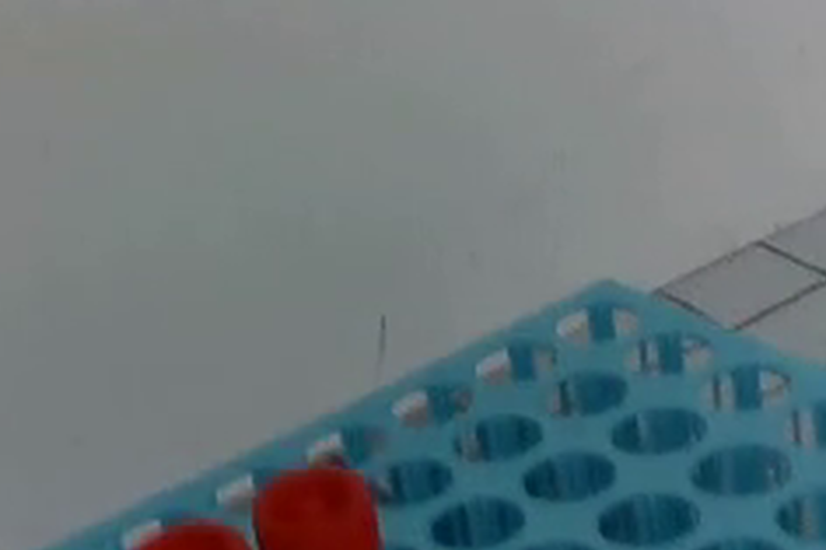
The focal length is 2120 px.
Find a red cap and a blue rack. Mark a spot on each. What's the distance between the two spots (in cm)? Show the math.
Red cap: at (320, 509), depth ≈ 51.9 cm
Blue rack: at (663, 523), depth ≈ 58.8 cm
Gap across the image ≈ 10.0 cm
Depth gap = 58.8 − 51.9 = 6.9 cm
Straight-line distance = √(gap across the image² + depth gap²) = √(10.0² + 6.9²) = 12.1 cm
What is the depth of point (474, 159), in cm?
74.0
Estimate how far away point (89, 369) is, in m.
0.69
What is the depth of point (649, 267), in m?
0.80
